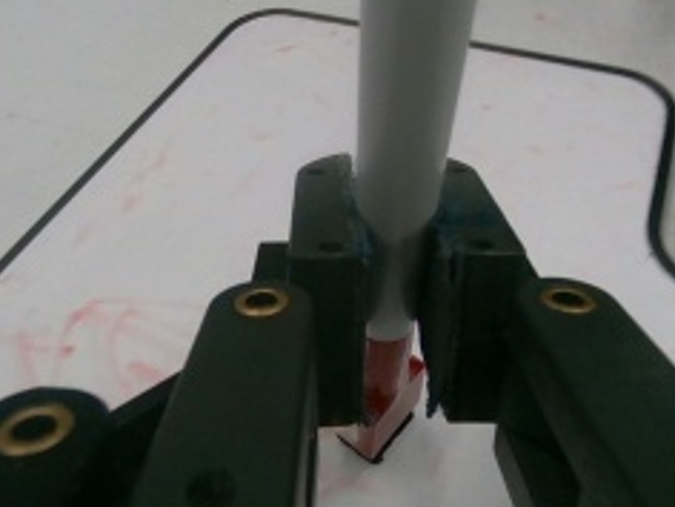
Query: between the point at (662, 413) and the point at (453, 505) which is further from camera
Result: The point at (453, 505)
Query: what depth is the upright grey marker seen at (416, 121) at
Use inches.
Result: About 3.1 inches
Query: Which of these two is further from the camera: the point at (130, 285), the point at (141, 413)?
Result: The point at (130, 285)
